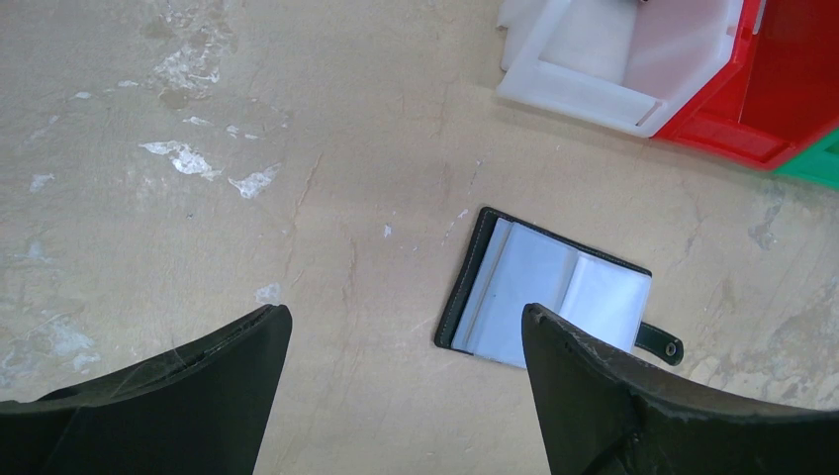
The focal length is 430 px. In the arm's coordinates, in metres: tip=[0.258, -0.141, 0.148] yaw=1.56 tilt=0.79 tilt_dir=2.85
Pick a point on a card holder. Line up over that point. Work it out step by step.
Card holder: pixel (578, 269)
Going straight down, the gripper lands at: (355, 263)
Error right in the image ≈ 0.164 m
Error up in the image ≈ -0.008 m
Image right, in the arm's axes = (cos(yaw), sin(yaw)) = (cos(1.56), sin(1.56)) = (0.011, 1.000)
Image up, in the arm's axes = (-sin(yaw), cos(yaw)) = (-1.000, 0.011)
Move = error right × image right + error up × image up = 0.164 × (0.011, 1.000) + (-0.008) × (-1.000, 0.011) = (0.010, 0.164) m
New position = tip + move = (0.258, -0.141) + (0.010, 0.164) = (0.268, 0.023) m
Distance to move = √(0.010² + 0.164²) = 0.164 m
Lined up before moving (within 0.02 m)? 0.164 ≥ 0.02, so no
